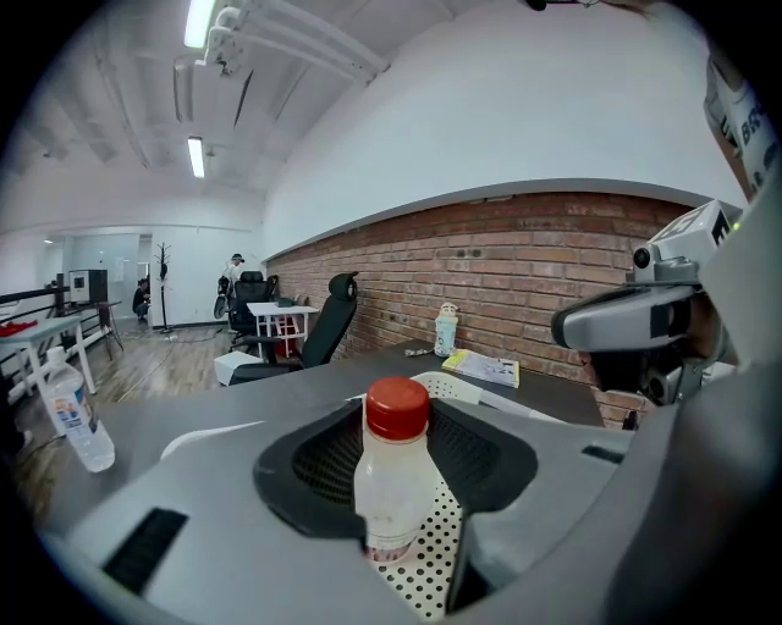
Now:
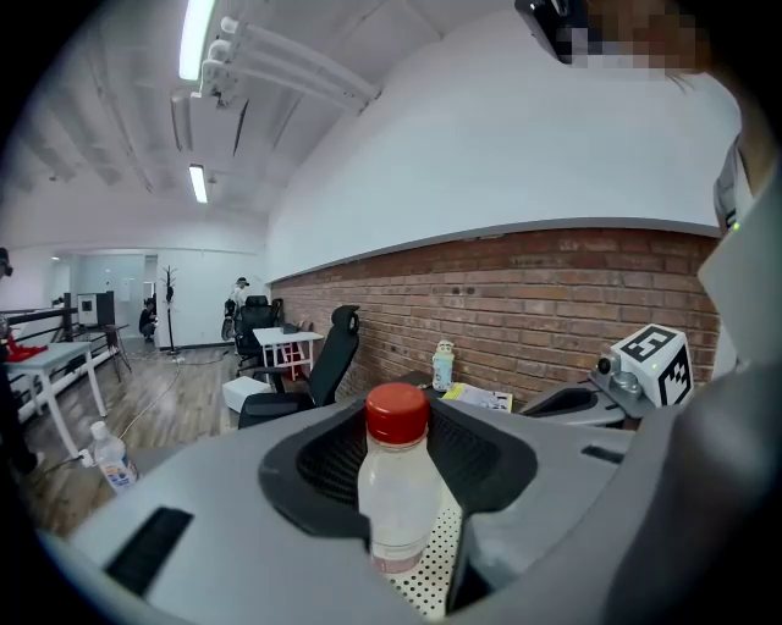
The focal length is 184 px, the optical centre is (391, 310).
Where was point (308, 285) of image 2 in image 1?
[305, 258]
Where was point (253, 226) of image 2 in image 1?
[250, 202]
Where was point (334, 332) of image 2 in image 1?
[330, 302]
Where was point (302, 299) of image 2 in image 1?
[298, 274]
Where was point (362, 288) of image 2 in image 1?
[361, 257]
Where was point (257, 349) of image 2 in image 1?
[251, 325]
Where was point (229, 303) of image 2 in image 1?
[222, 280]
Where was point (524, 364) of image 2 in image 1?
[531, 329]
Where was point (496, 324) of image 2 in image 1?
[503, 287]
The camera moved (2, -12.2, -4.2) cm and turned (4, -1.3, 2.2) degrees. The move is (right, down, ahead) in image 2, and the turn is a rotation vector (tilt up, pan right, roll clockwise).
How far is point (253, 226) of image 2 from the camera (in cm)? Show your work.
Same point in image 1: (250, 202)
Lens distortion: too large to triangulate
Estimated depth ≈ 358.9 cm
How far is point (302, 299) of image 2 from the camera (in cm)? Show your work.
Same point in image 1: (298, 274)
Lens distortion: small
Without the rotation = (298, 274) rotated by (-4, 1.3, -2.2) degrees = (303, 291)
Shift in y = 291 − 299 = -8 px, too small to triangulate
Estimated depth ≈ 226.9 cm
